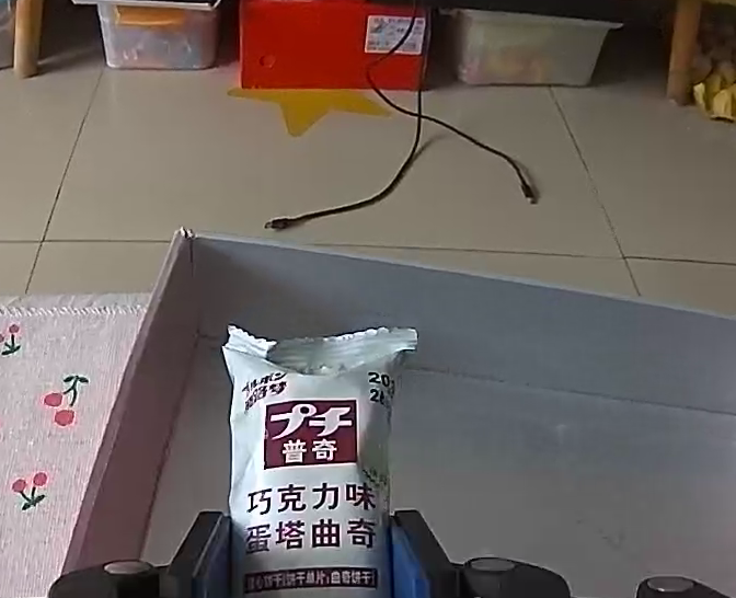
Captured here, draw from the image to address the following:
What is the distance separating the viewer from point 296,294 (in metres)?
0.24

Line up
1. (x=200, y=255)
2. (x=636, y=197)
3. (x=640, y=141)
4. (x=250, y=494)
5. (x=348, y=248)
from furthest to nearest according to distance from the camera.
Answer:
(x=640, y=141) → (x=636, y=197) → (x=348, y=248) → (x=200, y=255) → (x=250, y=494)

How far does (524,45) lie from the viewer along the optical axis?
98.2cm

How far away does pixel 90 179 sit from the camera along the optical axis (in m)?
0.82

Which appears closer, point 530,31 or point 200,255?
point 200,255

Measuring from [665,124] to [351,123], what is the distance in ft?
1.39

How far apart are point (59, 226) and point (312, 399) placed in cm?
70.0

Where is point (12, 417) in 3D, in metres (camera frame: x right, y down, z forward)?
(-0.107, 0.035, 0.228)

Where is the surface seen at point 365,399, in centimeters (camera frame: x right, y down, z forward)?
(0.0, 1.7, 14.0)

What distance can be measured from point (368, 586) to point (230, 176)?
0.75 metres

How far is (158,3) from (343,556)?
0.85 m

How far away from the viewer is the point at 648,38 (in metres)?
1.18

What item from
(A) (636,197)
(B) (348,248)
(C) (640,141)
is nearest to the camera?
(B) (348,248)

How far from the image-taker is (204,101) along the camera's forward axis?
0.93 m

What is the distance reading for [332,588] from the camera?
0.12m

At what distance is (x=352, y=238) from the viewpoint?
79.6cm

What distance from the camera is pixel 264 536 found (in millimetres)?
128

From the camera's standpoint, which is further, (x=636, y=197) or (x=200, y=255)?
(x=636, y=197)

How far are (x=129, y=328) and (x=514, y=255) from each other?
590mm

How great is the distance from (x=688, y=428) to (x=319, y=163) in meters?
0.66

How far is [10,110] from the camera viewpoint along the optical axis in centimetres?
90.0

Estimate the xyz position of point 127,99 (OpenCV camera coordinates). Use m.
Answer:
(-0.283, -0.241, 0.926)

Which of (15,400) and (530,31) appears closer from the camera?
(15,400)
